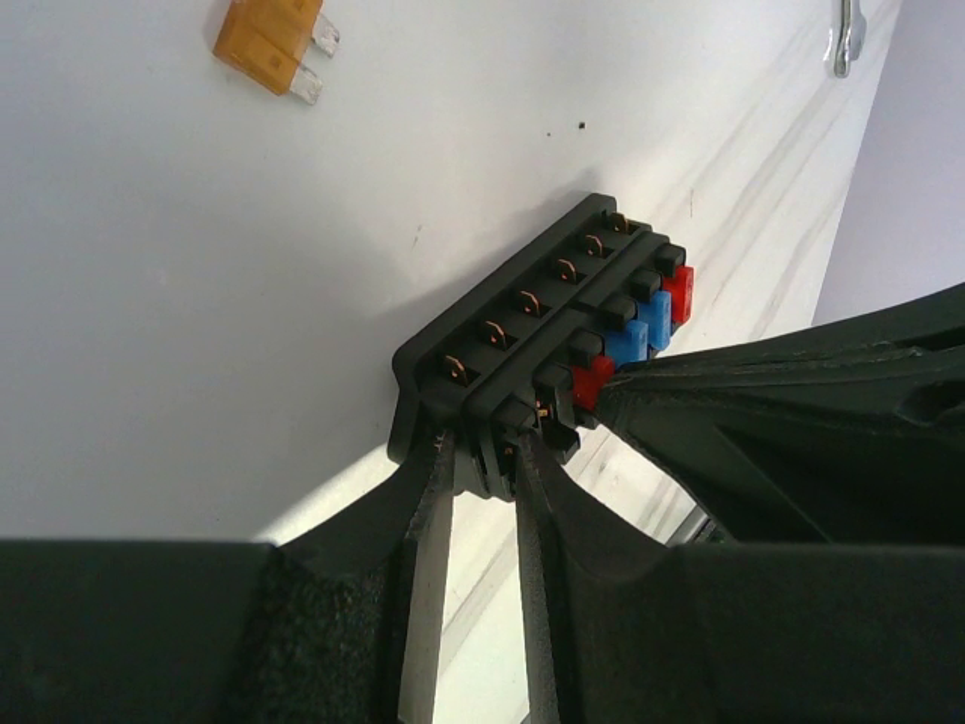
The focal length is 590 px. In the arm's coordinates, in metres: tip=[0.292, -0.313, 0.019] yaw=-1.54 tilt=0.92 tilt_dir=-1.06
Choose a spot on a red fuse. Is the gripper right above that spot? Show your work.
Red fuse: at (679, 285)
Where the gripper would land: (459, 435)
Gap right in the picture ≈ 0.082 m
Gap up in the picture ≈ 0.020 m
Picture right, in the arm's axes = (cos(yaw), sin(yaw)) = (cos(-1.54), sin(-1.54)) = (0.031, -1.000)
Picture up, in the arm's axes = (-sin(yaw), cos(yaw)) = (1.000, 0.031)
Move = gap right × picture right + gap up × picture up = 0.082 × (0.031, -1.000) + 0.020 × (1.000, 0.031) = (0.023, -0.081) m
New position = tip + move = (0.292, -0.313) + (0.023, -0.081) = (0.315, -0.394) m
Length of the move = √(0.023² + (-0.081)²) = 0.084 m
Lined up (within 0.02 m)? 0.084 ≥ 0.02, so no
